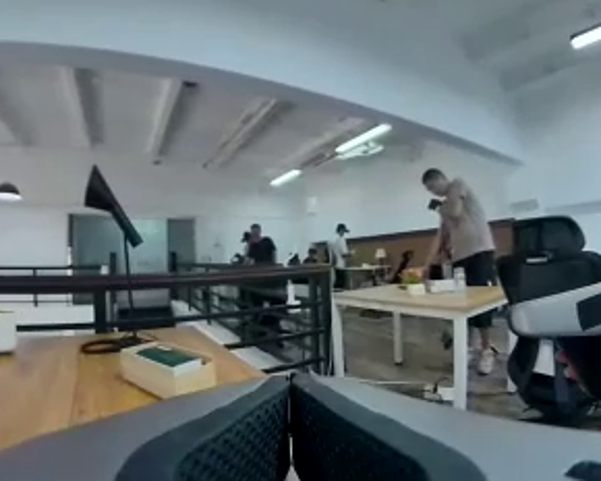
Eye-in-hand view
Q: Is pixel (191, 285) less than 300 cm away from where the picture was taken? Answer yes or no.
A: Yes
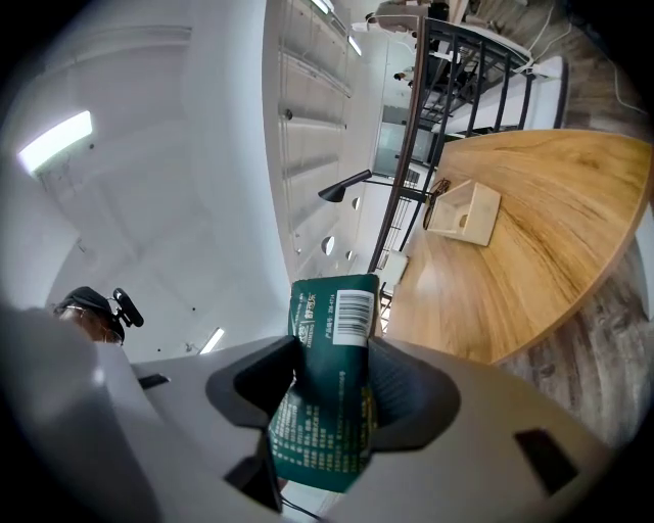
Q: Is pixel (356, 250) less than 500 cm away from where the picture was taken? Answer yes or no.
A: No
